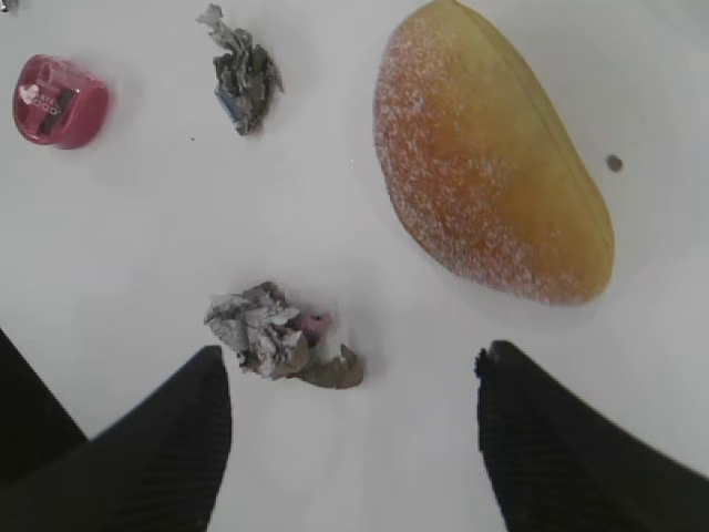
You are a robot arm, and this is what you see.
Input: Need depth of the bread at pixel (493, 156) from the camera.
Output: approx. 6.7 in
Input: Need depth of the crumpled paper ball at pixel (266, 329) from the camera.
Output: approx. 9.0 in
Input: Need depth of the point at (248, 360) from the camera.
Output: approx. 9.6 in
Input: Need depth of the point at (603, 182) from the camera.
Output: approx. 8.7 in
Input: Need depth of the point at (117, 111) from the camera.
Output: approx. 10.3 in
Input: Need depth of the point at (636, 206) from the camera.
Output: approx. 8.6 in
